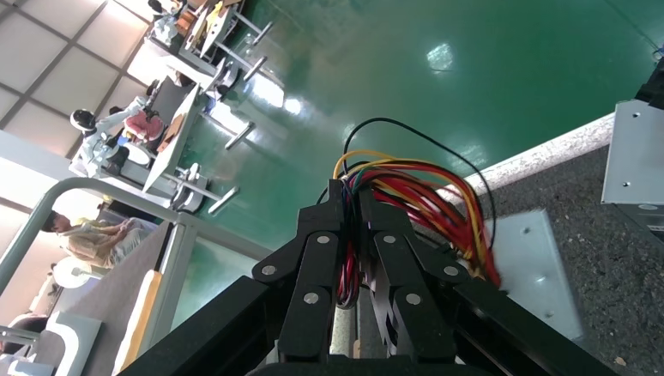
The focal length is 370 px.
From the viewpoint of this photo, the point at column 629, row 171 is 26.8cm away.
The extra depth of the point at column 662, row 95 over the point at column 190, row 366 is 15.5cm.
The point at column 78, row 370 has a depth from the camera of 83.5cm.
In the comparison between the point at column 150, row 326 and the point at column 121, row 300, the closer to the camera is the point at column 150, row 326.
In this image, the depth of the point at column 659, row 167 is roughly 25.6cm.
